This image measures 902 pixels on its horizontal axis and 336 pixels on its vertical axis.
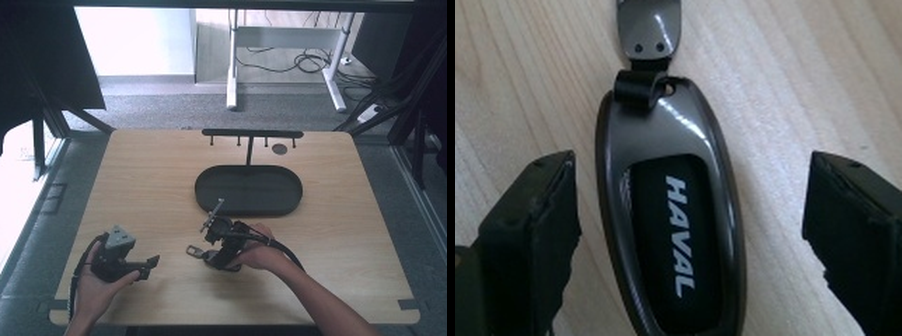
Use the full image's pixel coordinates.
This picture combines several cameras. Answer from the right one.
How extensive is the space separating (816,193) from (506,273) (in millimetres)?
66

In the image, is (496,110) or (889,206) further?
(496,110)

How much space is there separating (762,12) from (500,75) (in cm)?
9.1

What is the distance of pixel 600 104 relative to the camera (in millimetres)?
139

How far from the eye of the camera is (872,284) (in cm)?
7.5

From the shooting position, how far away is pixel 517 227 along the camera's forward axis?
6.7cm

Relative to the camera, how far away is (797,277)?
5.60 inches

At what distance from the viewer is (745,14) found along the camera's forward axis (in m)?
0.141

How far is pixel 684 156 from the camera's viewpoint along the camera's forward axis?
0.122m

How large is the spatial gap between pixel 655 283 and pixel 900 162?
0.299 ft

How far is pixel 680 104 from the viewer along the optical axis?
0.121 metres

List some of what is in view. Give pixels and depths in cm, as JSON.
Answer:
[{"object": "brushed metal clip", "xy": [649, 1], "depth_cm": 13.1}, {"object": "car key fob", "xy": [672, 223], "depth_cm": 12.3}]

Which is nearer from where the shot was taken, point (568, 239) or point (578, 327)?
point (568, 239)

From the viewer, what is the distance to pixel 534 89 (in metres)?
0.137

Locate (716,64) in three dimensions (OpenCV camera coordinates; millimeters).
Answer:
(13, -35, 140)

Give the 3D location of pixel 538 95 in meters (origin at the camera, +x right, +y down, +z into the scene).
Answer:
(-0.047, -0.025, 0.138)

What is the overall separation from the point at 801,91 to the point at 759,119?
0.057 feet
